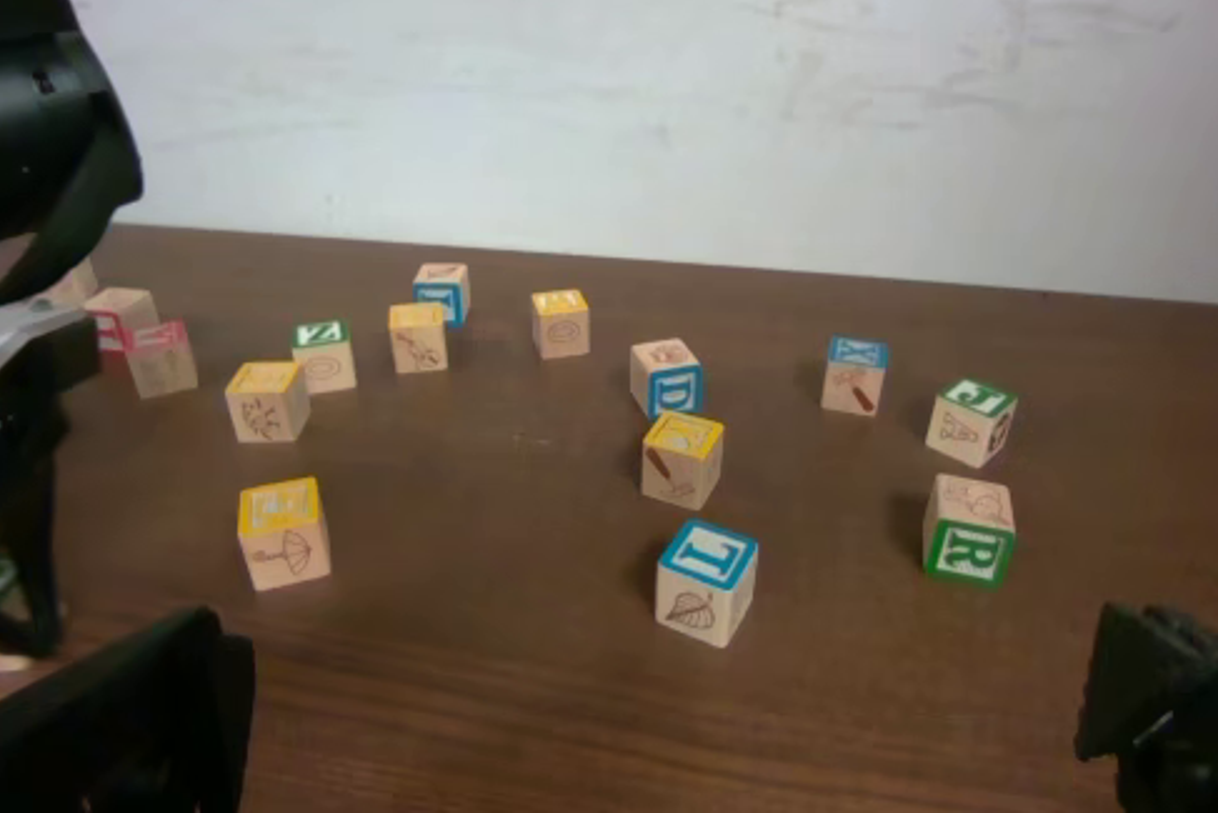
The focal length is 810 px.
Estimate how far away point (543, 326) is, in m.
0.487
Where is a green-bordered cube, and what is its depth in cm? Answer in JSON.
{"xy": [969, 526], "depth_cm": 33.3}
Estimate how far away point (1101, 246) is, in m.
0.575
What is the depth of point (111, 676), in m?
0.071
